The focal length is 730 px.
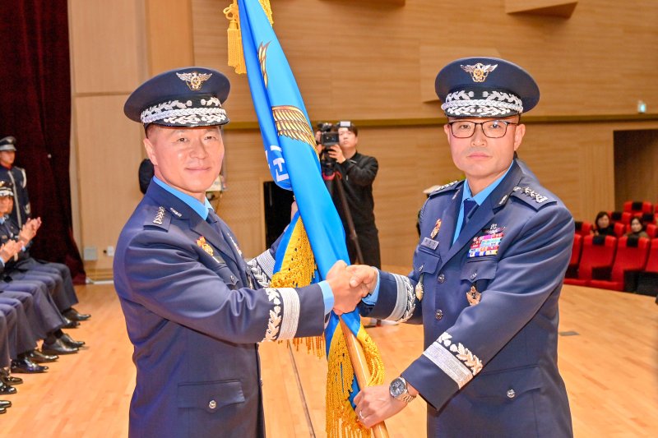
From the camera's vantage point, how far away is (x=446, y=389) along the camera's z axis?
1.91 metres

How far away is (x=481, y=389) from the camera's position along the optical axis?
1.95m

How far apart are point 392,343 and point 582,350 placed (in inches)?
54.7

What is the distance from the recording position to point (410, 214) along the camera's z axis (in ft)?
33.3

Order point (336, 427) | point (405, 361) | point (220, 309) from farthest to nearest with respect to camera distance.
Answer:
point (405, 361), point (336, 427), point (220, 309)

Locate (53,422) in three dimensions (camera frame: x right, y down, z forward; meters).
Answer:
(-1.58, 1.16, 4.15)

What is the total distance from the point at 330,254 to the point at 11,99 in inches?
294

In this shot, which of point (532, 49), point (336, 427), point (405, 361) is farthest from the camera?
point (532, 49)

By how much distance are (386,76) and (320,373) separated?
592cm

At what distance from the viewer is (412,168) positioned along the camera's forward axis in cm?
1016

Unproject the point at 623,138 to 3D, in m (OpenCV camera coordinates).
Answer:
(5.30, -1.45, 13.12)

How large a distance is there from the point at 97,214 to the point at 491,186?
25.3ft

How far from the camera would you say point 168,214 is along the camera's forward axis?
6.37ft

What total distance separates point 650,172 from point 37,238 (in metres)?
10.1

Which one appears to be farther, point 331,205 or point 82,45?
point 82,45

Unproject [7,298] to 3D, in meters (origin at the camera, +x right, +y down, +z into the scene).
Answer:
(-2.26, 0.56, 5.12)

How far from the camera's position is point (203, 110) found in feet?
6.44

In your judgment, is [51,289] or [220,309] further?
[51,289]

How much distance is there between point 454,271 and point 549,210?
0.32 m

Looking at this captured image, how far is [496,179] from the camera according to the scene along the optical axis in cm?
211

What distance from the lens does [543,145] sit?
438 inches

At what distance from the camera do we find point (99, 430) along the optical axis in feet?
13.1

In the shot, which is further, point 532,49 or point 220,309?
point 532,49
